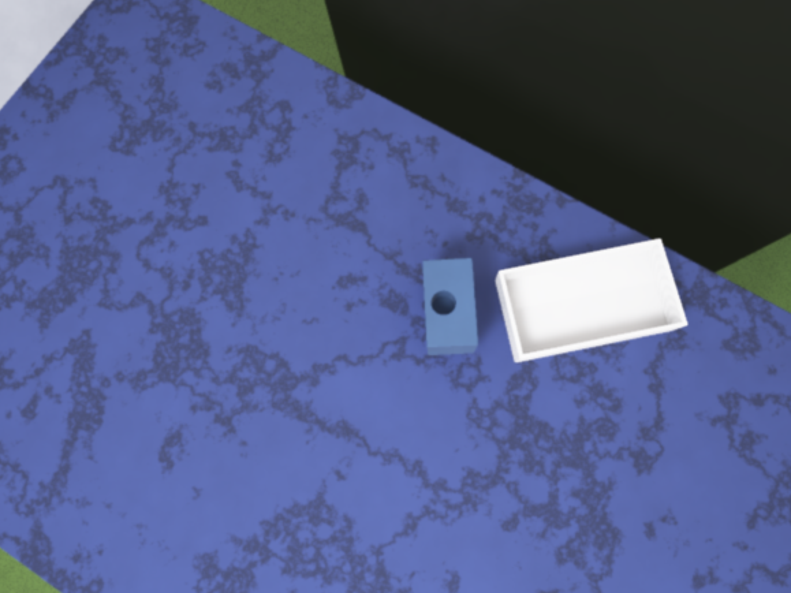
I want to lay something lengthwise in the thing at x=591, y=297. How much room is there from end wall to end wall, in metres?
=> 0.158 metres.
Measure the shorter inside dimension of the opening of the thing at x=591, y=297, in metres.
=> 0.082 metres.
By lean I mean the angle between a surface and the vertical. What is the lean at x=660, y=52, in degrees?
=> 0°.
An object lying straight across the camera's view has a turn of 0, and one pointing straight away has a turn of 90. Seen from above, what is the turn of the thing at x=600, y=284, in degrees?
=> 11°.
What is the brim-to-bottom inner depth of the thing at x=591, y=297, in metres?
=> 0.031 metres.
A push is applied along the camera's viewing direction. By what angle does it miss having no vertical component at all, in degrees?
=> 76°.
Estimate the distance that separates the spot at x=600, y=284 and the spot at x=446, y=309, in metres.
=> 0.169 metres.
